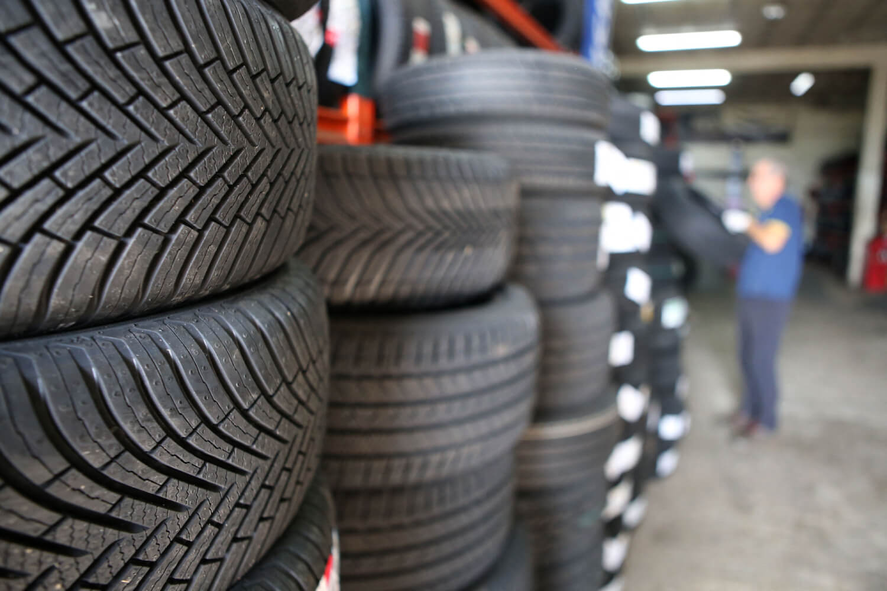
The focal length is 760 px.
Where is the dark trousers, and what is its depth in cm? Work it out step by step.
Position in the image: (760, 355)
Edge pixels: (760, 422), (762, 299)
Span in pixels = √((762 − 760)² + (422 − 299)²) = 123 px
Actual span ≈ 74.5 cm
Depth = focal length × actual span / span in pixels = 760 × 74.5 / 123 = 460.3 cm
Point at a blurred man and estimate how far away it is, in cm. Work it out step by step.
Position in the image: (764, 290)
Edge pixels: (754, 436), (773, 162)
Span in pixels = √((773 − 754)² + (436 − 162)²) = 275 px
Actual span ≈ 164.1 cm
Depth = focal length × actual span / span in pixels = 760 × 164.1 / 275 = 453.5 cm
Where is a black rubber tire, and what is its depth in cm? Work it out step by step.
Position in the image: (498, 90)
Edge pixels: (379, 95), (608, 88)
Span in pixels = √((608 − 379)² + (95 − 88)²) = 229 px
Actual span ≈ 75.5 cm
Depth = focal length × actual span / span in pixels = 760 × 75.5 / 229 = 250.6 cm
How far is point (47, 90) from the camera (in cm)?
137.7
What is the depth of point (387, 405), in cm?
198.4
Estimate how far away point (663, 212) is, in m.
4.329
